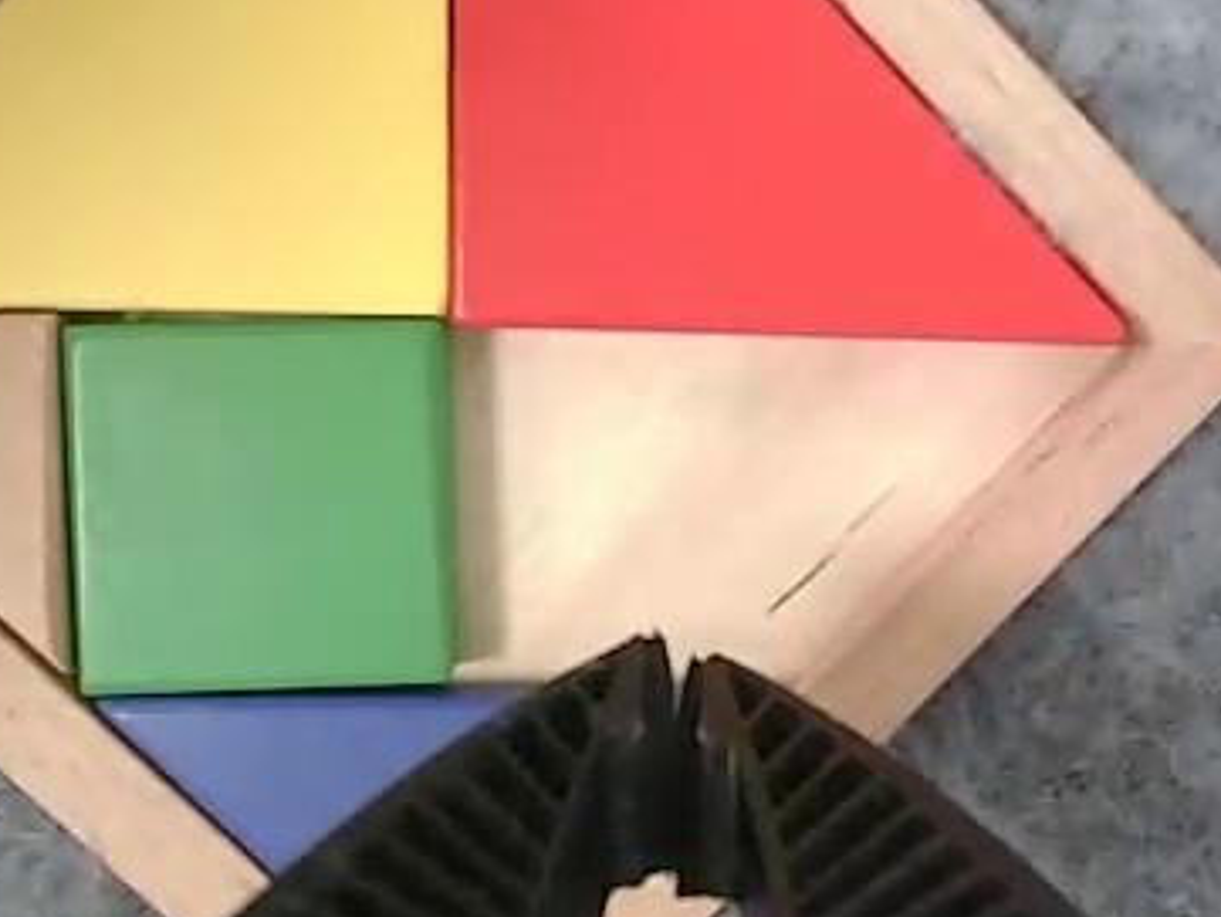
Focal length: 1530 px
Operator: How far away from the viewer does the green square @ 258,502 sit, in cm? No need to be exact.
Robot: 15 cm
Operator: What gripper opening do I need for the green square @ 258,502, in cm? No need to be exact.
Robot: 4 cm
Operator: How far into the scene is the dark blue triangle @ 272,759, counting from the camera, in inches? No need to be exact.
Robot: 6 in
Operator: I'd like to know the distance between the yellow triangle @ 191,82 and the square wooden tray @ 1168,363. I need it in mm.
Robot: 104 mm
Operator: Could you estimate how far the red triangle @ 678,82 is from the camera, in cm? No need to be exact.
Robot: 15 cm
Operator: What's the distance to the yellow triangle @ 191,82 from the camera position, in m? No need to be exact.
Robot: 0.15 m
